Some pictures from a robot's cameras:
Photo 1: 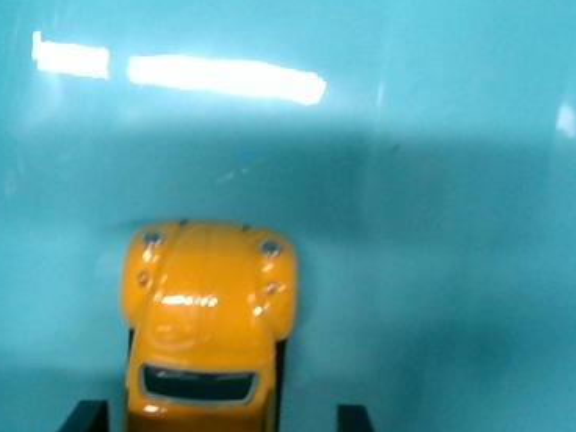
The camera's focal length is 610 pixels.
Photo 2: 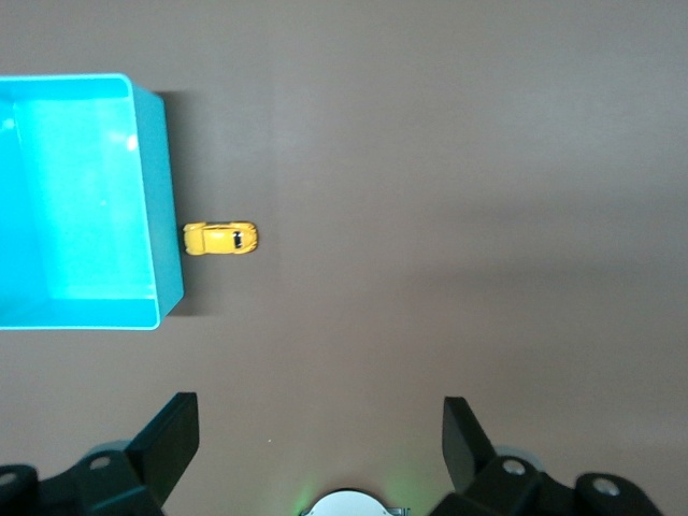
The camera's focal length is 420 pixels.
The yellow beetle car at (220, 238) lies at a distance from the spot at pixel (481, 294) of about 39.5 cm.
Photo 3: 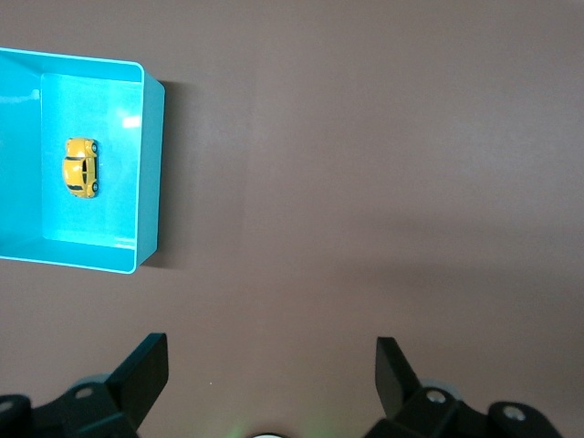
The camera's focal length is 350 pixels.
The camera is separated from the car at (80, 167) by 60.8 cm.
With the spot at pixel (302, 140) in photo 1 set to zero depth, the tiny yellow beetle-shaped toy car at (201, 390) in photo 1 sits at -2.8 cm.
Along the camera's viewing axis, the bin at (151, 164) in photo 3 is 58.5 cm out.
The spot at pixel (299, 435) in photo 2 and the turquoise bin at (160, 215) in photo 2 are 42.1 cm apart.
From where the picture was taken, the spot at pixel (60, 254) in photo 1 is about 18.5 cm away.
